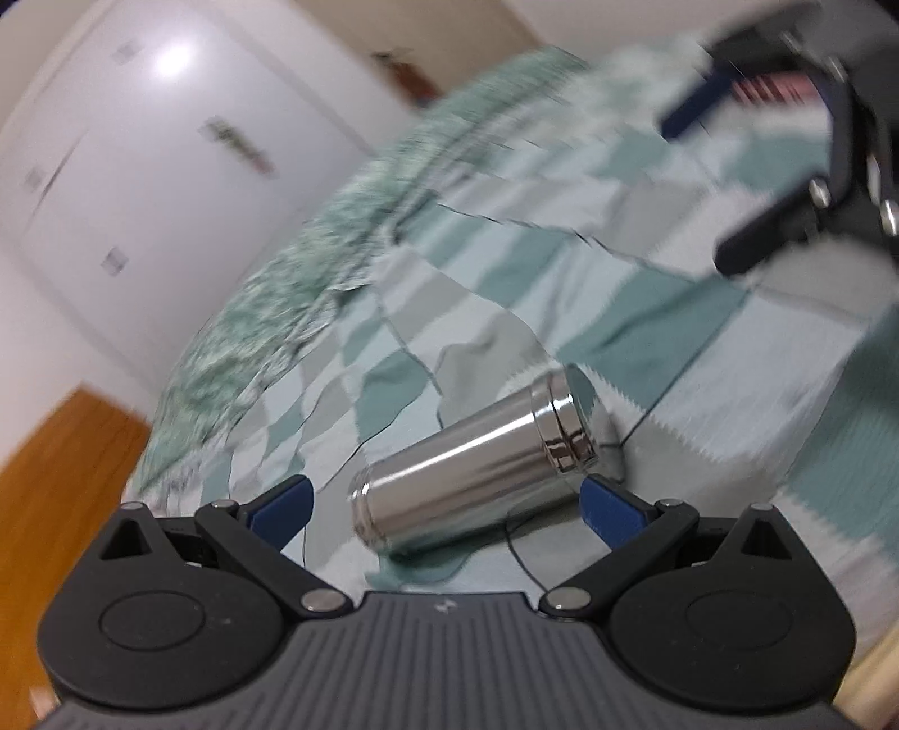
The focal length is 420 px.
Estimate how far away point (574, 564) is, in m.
0.156
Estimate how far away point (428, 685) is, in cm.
4.5
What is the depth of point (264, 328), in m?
0.973
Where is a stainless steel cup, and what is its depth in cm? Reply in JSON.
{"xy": [520, 457], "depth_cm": 17.8}
